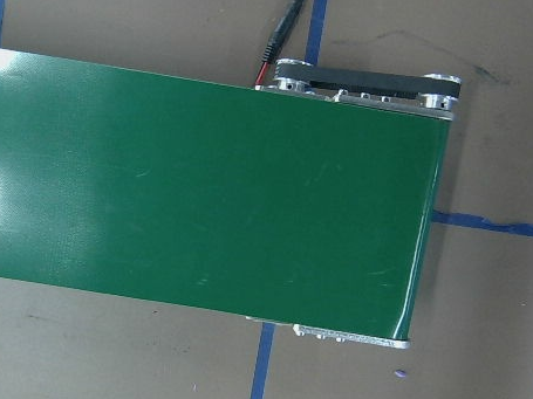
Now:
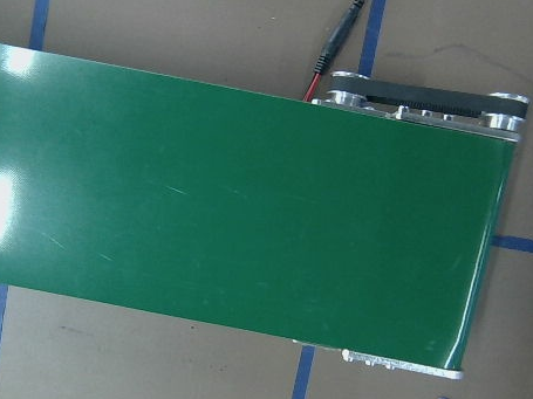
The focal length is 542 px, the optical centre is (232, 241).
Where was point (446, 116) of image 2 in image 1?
[384, 98]
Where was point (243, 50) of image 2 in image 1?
[193, 42]
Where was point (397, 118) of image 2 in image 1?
[336, 101]
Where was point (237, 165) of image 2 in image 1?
[186, 151]
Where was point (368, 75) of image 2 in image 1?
[313, 62]
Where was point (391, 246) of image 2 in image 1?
[336, 223]
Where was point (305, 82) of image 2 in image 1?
[254, 70]
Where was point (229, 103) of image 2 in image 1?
[175, 91]
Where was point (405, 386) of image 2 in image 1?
[363, 361]
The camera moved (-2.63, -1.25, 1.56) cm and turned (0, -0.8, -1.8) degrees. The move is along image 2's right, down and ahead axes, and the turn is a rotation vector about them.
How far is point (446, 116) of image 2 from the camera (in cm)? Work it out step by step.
In image 1: (384, 98)
Lens distortion: small
Without the rotation = (384, 98) rotated by (0, 0.8, 1.8) degrees = (397, 102)
Parallax in x = 397 − 446 = -49 px
Pixels from centre = 397 − 232 = 165 px
Depth = (focal length × move right − pixels from centre × move ahead) / parallax = (542 × (-2.63) − 165 × 1.56) / (-49) = (-1425.46 − 257.4) / (-49) = -1682.86 / (-49) = 34.3 cm
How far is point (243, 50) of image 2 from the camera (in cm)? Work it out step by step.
In image 1: (193, 42)
Lens distortion: small
Without the rotation = (193, 42) rotated by (0, 0.8, 1.8) degrees = (207, 41)
Parallax in x = 207 − 243 = -36 px
Pixels from centre = 207 − 232 = -25 px
Depth = (focal length × move right − pixels from centre × move ahead) / parallax = (542 × (-2.63) − (-25) × 1.56) / (-36) = (-1425.46 − (-39)) / (-36) = -1386.46 / (-36) = 38.5 cm
